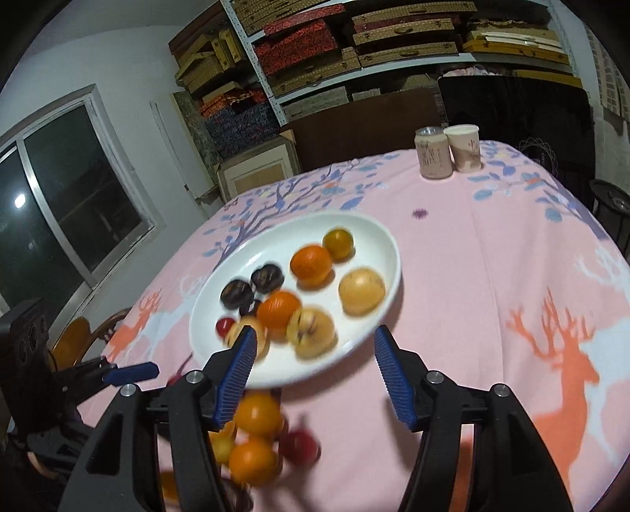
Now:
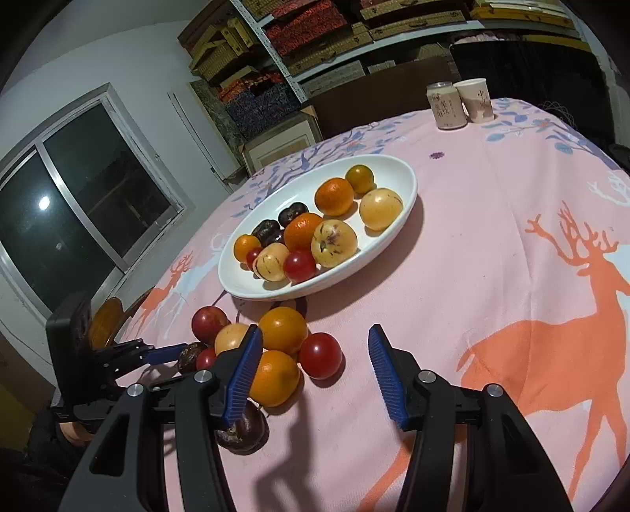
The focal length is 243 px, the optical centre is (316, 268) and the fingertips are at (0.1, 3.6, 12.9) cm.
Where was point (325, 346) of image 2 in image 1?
[301, 443]
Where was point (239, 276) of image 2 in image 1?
[209, 345]
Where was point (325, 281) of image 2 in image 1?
[302, 376]
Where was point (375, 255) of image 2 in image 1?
[353, 347]
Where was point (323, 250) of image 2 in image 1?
[300, 341]
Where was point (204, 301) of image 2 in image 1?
[174, 358]
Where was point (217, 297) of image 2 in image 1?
[187, 358]
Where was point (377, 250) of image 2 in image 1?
[355, 344]
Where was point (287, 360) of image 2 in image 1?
[265, 447]
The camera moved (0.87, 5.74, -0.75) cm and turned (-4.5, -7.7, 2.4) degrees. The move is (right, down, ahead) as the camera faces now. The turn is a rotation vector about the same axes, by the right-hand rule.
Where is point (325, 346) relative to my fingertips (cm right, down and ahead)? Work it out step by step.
Match in image 1: (301, 443)
Lens distortion: too large to triangulate
Depth ≈ 14.7 cm
Right of the camera ≈ 0.5 cm
Down from the camera ≈ 4.9 cm
From the fingertips = (right, down, depth) - fingertips = (0.5, 4.9, 14.7) - (0.1, 3.6, 12.9) = (0.4, 1.3, 1.8) cm
Would closing now pinch that exact spot? maybe
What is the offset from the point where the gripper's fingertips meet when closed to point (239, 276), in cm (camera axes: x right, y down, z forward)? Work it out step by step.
Match in image 1: (209, 345)
Lens distortion: too large to triangulate
Depth ≈ 27.9 cm
Right of the camera ≈ -9.2 cm
Down from the camera ≈ 1.0 cm
From the fingertips = (right, down, depth) - fingertips = (-9.2, 1.0, 27.9) - (0.1, 3.6, 12.9) = (-9.3, -2.6, 15.0) cm
Would closing now pinch that exact spot? no
